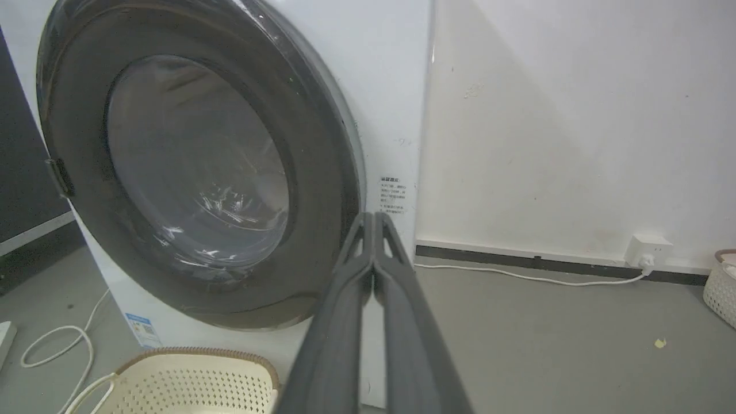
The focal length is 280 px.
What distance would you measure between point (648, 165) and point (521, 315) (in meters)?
0.527

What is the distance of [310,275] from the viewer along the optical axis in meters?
0.349

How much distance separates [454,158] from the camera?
829mm

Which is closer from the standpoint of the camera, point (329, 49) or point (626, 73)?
point (329, 49)

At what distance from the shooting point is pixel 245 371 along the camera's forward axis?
1.654ft

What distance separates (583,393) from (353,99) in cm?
73.9

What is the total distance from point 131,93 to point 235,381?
1.681 feet

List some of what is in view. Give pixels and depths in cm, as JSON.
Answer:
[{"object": "door", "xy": [195, 167], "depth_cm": 42.6}, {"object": "wall socket", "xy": [647, 250], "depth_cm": 78.9}, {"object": "washing machine", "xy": [391, 86], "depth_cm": 28.5}]

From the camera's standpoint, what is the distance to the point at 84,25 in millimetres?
301

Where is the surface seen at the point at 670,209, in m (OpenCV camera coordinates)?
(0.864, 0.015, 0.754)

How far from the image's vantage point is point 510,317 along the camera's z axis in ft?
2.463

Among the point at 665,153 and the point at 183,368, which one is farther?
the point at 665,153

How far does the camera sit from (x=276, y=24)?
0.253 metres

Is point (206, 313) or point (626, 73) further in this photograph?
point (626, 73)

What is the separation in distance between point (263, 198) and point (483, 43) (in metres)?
0.655

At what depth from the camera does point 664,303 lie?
762 mm

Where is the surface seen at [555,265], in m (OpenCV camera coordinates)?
(0.603, 0.194, 0.882)

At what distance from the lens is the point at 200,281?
0.419 meters
